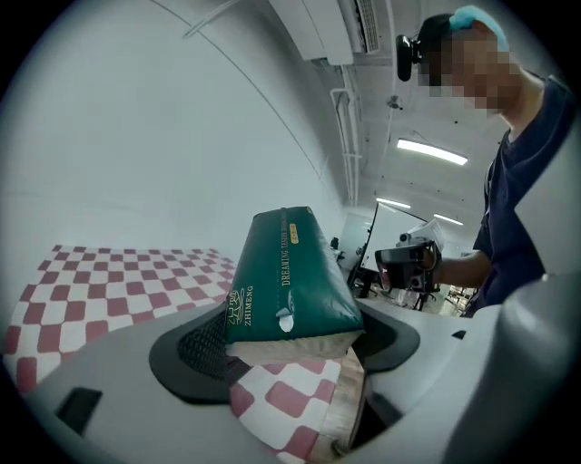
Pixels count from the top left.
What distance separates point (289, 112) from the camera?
approx. 122.5 centimeters

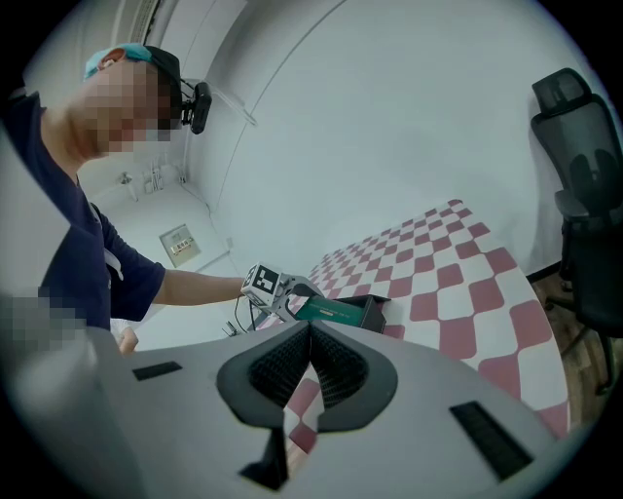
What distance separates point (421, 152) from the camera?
approx. 56.3 centimeters

